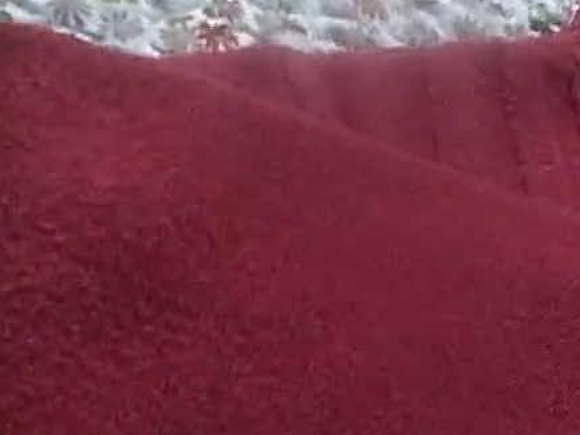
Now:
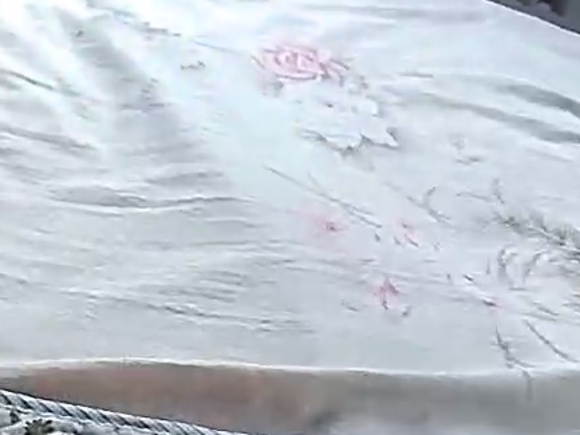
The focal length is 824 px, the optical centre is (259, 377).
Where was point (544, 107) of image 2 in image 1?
out of view
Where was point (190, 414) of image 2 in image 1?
out of view
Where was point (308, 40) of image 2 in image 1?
out of view
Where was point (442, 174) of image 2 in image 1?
out of view
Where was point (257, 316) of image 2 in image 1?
out of view
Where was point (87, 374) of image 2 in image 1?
out of view
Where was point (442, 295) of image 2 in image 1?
out of view
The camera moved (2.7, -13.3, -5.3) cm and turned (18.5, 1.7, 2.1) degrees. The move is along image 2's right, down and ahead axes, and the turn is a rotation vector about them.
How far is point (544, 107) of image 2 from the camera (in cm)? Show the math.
Match in image 1: out of view, so can't triangulate
Depth by eye: about 83.4 cm
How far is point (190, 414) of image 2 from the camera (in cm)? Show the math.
Match in image 1: out of view, so can't triangulate
Depth by eye: about 40.5 cm
